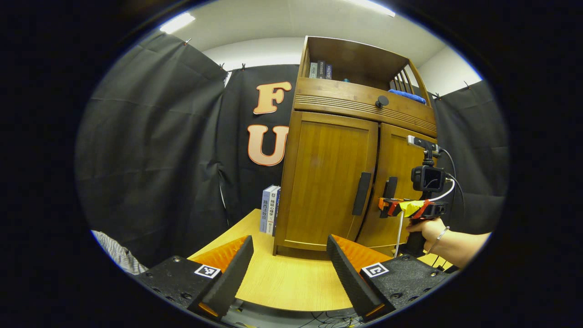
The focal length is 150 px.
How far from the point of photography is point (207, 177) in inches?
34.93

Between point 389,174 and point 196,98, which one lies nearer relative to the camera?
point 389,174

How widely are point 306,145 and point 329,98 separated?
19.3 centimetres

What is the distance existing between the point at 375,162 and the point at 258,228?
672 millimetres

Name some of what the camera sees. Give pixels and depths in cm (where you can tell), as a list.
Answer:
- pale wooden tabletop (291, 287)
- shoe cabinet (350, 169): 41.1 cm
- blue cloth (407, 94)
- round knob (382, 101): 34.6 cm

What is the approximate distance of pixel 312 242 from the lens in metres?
0.448

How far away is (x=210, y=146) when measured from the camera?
90.3cm

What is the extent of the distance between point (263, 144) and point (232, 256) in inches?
37.99

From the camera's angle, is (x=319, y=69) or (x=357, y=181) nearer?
(x=357, y=181)

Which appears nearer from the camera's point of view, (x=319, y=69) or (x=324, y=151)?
(x=324, y=151)

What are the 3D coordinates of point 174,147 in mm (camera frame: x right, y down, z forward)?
(-650, -127, 621)

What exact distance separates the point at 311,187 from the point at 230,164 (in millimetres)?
802

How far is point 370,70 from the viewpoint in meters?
0.614

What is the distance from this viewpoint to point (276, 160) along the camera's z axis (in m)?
1.007

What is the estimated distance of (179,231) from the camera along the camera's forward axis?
0.644 metres

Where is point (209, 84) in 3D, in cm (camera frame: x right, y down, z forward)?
(-60.4, -69.5, 79.3)

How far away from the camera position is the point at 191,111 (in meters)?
0.688

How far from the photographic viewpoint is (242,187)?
1.089m
